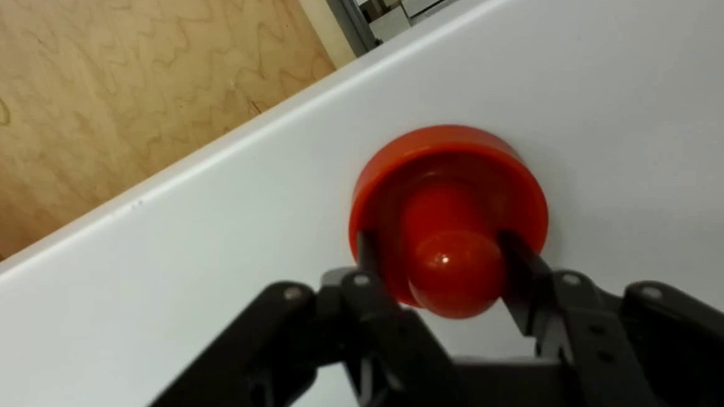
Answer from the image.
Measured from the camera, the closer of the white counter located at (x=230, y=212) and the point at (x=25, y=157) is the white counter located at (x=230, y=212).
The point at (x=58, y=7) and the white counter located at (x=230, y=212) sit about 24.0 cm from each other.
From the camera, the point at (x=58, y=7) is more distant than the point at (x=429, y=27) by 15.0 cm.
Looking at the point at (x=20, y=24) and the point at (x=699, y=239), the one further back is the point at (x=20, y=24).
Depth-wise, of the point at (x=380, y=240) and the point at (x=282, y=30), the nearer is the point at (x=380, y=240).
The actual distance between the point at (x=25, y=157) and the point at (x=429, y=27) is close to 36.1 cm.
